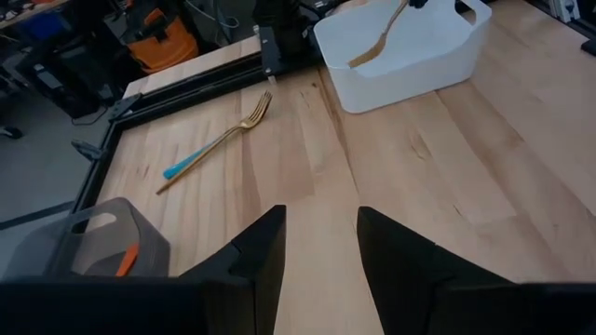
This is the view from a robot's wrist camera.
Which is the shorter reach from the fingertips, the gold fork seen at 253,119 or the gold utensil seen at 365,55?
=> the gold utensil
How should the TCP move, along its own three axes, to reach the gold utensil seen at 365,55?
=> right: 6.6 cm, up: 6.2 cm and forward: 28.3 cm
